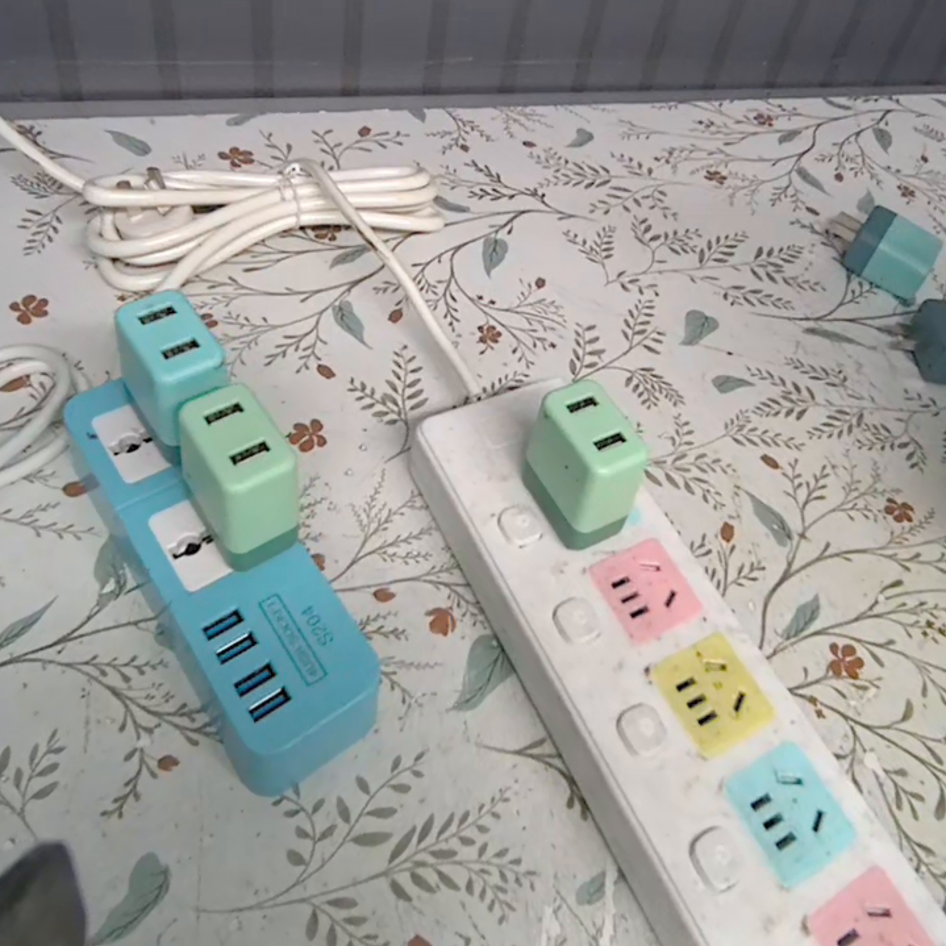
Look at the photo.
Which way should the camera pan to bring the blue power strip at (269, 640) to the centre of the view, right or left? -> left
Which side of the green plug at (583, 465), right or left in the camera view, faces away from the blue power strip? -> right
